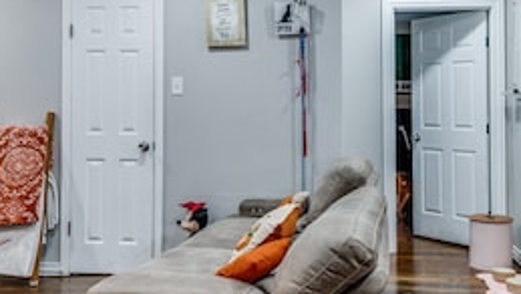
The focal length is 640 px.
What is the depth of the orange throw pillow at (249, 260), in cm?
245.7
